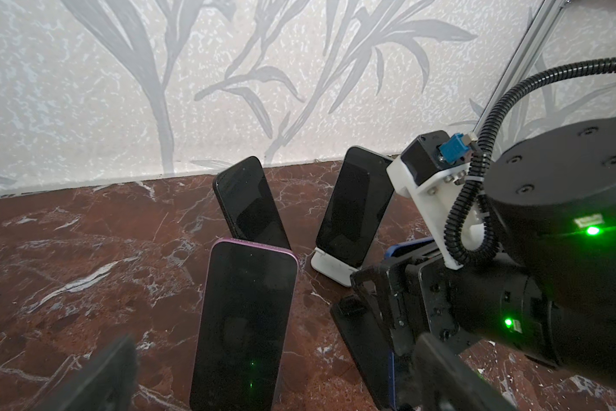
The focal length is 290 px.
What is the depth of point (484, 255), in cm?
19.3
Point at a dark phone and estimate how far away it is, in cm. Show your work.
Location: (362, 193)
Edge pixels: (339, 259), (376, 153)
Apparent size = √((376 - 339)² + (259 - 153)²) = 112 px
Actual size ≈ 14.5 cm
Distance from the camera = focal length · actual size / apparent size = 290 · 14.5 / 112 = 37.5 cm
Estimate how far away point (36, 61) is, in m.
0.407
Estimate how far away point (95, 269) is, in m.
0.378
